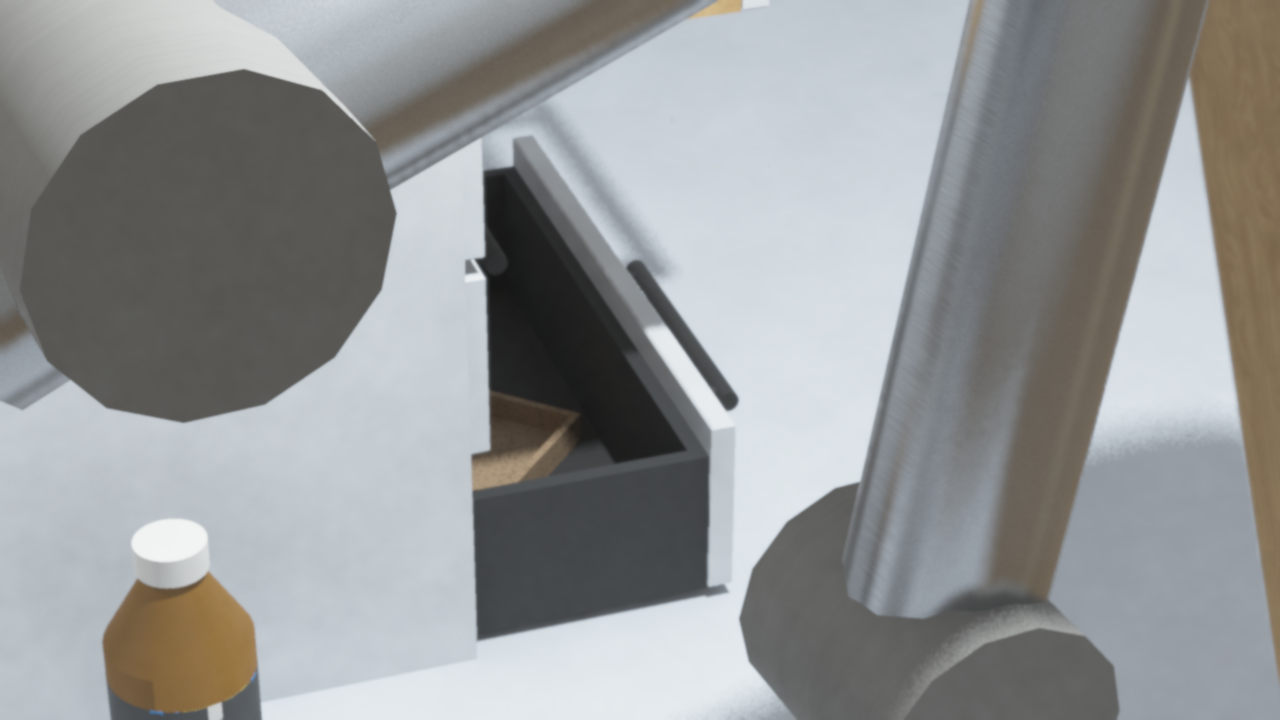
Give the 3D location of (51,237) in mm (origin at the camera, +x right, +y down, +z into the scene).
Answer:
(-158, -33, 783)

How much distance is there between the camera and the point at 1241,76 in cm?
379.2

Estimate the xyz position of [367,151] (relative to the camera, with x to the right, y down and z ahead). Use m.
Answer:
(-0.076, -0.058, 0.813)

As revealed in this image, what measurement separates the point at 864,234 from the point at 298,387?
1.798 feet

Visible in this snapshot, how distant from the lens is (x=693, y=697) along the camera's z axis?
4.408ft

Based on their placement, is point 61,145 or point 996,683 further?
point 996,683

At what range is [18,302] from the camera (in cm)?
80.9

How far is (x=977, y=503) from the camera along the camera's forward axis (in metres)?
1.096

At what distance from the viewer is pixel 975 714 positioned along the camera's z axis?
3.658 ft

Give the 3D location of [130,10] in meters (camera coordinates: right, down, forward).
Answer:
(-0.142, -0.097, 0.816)

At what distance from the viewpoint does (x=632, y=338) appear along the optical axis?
145.8 centimetres

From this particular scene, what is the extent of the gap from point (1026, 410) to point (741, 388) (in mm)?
507

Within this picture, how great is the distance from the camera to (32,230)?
0.780m

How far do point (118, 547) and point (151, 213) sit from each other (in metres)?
0.503

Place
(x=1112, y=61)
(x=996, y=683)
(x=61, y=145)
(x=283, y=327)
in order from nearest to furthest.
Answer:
1. (x=61, y=145)
2. (x=283, y=327)
3. (x=1112, y=61)
4. (x=996, y=683)

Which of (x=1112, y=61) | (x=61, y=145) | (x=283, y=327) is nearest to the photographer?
(x=61, y=145)

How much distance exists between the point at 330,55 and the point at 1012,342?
33.4cm

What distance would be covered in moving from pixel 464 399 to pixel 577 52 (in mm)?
438

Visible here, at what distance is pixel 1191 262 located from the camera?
1.698 meters

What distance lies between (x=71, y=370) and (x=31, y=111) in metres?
0.072

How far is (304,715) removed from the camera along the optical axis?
1.331 meters

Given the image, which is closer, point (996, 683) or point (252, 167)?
point (252, 167)
